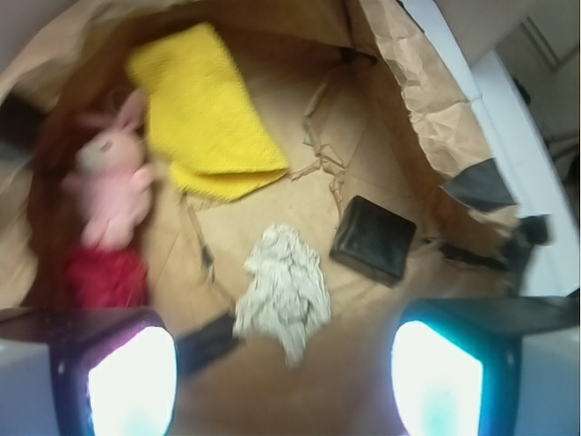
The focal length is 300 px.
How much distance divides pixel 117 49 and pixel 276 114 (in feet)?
0.389

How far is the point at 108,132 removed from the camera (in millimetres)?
218

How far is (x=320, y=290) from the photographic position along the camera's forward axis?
201 millimetres

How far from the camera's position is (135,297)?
206 millimetres

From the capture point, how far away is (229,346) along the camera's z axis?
204mm

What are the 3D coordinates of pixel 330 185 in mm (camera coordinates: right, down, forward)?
(42, -28, 228)

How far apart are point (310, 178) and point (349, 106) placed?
64 millimetres

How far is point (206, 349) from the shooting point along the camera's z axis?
0.205 meters

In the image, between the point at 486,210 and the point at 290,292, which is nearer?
the point at 486,210

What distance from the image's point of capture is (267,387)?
0.200 meters

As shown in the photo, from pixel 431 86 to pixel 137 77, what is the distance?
0.192 m

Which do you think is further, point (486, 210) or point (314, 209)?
point (314, 209)

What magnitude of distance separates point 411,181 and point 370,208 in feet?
0.143

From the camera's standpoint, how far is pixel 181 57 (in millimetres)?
192

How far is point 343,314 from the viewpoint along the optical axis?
203 mm

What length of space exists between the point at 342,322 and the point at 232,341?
0.076m

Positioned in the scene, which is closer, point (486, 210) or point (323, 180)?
point (486, 210)

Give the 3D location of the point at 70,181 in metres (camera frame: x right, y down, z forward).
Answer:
(-0.151, -0.030, 0.213)

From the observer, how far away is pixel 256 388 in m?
0.200

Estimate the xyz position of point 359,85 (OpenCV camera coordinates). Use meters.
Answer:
(0.065, -0.106, 0.229)

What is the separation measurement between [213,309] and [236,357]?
1.45 inches
